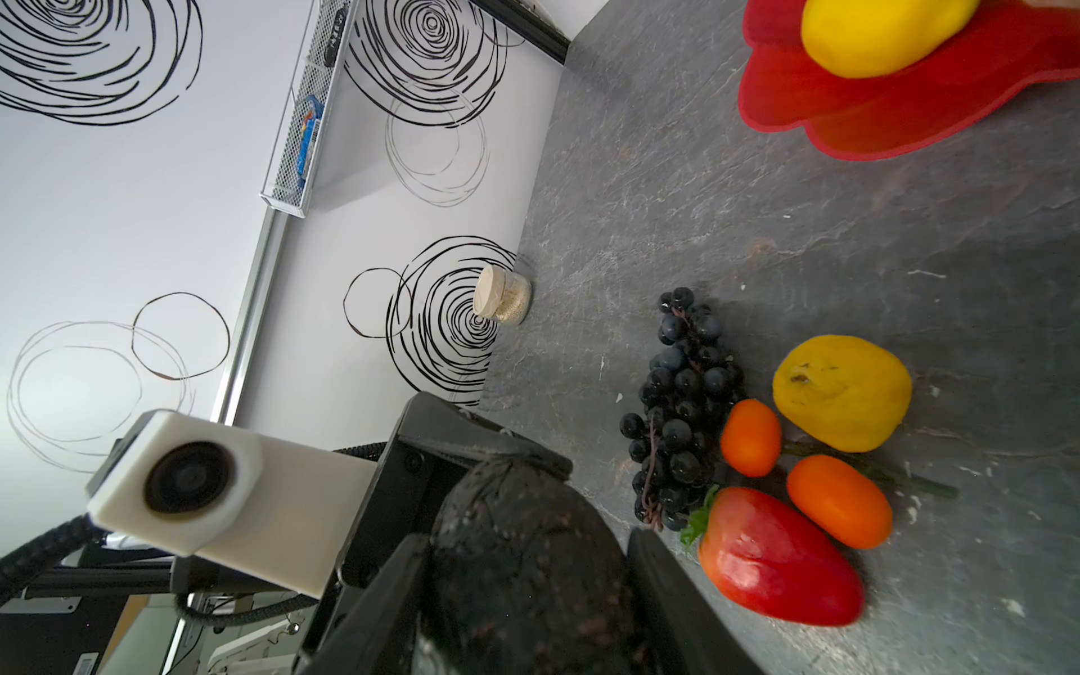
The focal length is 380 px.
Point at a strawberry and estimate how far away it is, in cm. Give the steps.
Pixel: (777, 561)
Opposite edges: (759, 613), (806, 519)
Span in the image = sqrt((806 - 759)**2 + (613 - 519)**2) = 105 px
Actual span ~ 5.2 cm
Distance from the camera = focal length * actual span / span in the image = 380 * 5.2 / 105 = 18.8 cm
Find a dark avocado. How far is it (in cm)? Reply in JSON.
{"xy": [526, 556], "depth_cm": 7.3}
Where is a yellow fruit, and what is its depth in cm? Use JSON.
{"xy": [841, 391], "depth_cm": 17.9}
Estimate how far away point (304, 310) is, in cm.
63.9
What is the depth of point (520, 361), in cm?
59.4
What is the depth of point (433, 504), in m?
0.163
